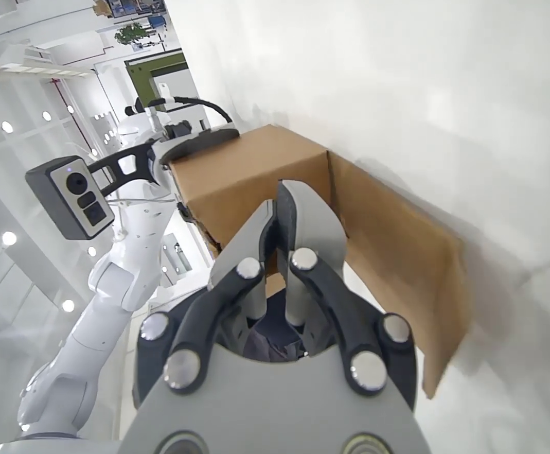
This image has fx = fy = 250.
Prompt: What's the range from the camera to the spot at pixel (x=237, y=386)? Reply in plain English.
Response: Along the camera's viewing axis, the spot at pixel (x=237, y=386) is 5.8 centimetres out.

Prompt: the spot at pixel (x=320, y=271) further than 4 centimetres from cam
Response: Yes

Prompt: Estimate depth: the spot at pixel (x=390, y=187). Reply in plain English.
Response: In this image, the depth of the spot at pixel (x=390, y=187) is roughly 10.1 centimetres.

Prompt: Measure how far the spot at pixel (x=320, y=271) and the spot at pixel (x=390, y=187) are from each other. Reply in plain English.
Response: The real-world distance between the spot at pixel (x=320, y=271) and the spot at pixel (x=390, y=187) is approximately 5.2 centimetres.

